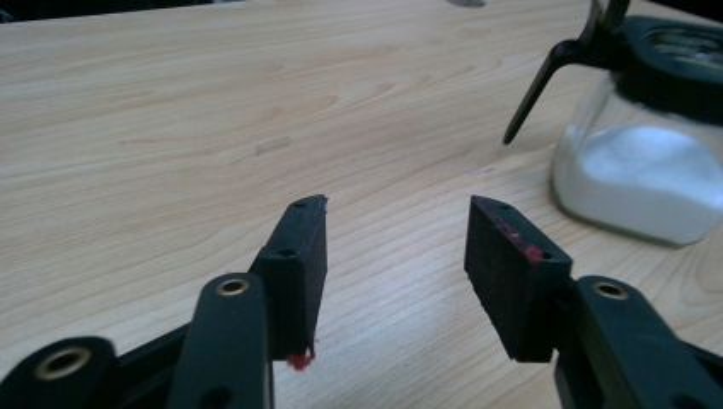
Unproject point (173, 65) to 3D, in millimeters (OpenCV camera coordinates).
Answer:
(-151, -111, 293)

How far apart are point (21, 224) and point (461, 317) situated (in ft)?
0.673

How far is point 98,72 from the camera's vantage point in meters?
0.279

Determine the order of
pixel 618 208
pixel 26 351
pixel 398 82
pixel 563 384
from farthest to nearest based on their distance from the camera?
pixel 398 82 > pixel 618 208 > pixel 26 351 > pixel 563 384

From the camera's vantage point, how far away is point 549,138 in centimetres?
24.9

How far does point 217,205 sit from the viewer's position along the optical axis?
0.188 meters

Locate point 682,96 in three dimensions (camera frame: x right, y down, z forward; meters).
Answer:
(0.120, -0.041, 0.137)

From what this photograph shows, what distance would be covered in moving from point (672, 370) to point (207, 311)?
0.068 metres

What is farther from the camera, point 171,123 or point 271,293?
point 171,123

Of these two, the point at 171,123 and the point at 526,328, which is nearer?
the point at 526,328

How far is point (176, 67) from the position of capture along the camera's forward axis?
11.44 inches

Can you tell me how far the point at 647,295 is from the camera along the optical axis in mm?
163

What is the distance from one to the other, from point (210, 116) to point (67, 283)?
0.132m

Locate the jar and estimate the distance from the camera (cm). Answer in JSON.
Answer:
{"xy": [640, 171], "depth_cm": 16.7}

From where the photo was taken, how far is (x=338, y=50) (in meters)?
0.330

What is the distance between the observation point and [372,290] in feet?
0.519

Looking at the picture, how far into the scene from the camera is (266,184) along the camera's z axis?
0.201 m

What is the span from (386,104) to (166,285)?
18.5cm
